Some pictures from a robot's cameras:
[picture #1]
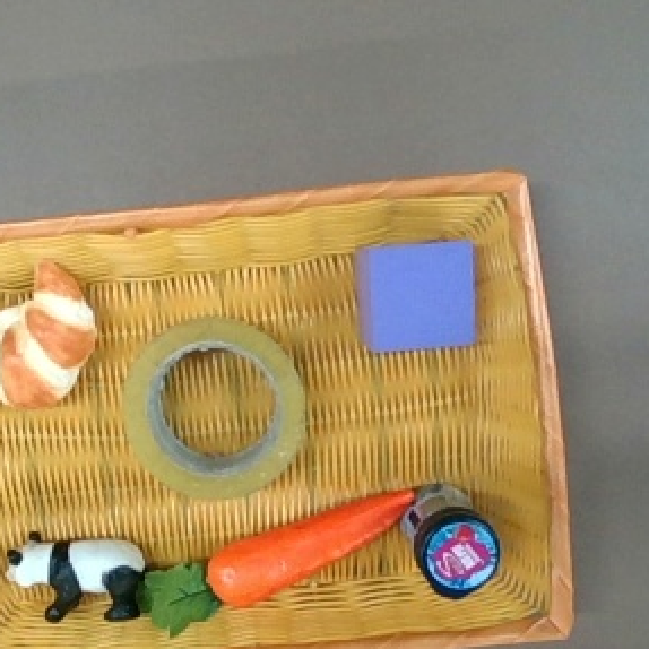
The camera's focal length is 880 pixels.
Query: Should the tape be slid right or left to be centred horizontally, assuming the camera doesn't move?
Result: right
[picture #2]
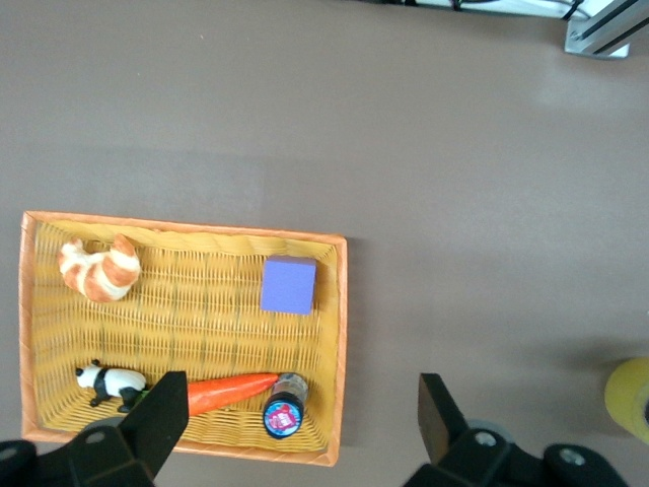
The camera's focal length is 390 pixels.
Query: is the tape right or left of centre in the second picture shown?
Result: right
